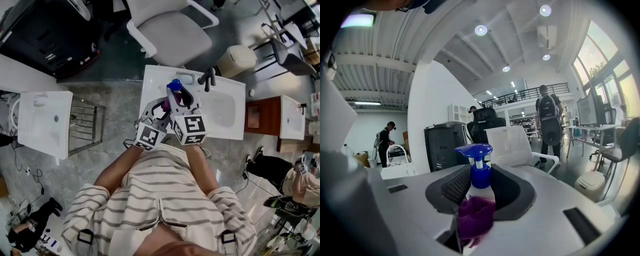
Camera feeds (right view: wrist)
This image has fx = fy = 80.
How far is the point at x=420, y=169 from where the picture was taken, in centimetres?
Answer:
About 91.4 centimetres
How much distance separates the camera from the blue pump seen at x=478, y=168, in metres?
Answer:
About 0.092 metres
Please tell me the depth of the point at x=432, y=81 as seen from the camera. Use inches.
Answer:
About 78.3 inches
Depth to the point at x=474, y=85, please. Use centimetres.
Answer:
About 627.2 centimetres
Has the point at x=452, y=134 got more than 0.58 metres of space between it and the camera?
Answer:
Yep
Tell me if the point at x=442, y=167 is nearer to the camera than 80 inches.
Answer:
Yep
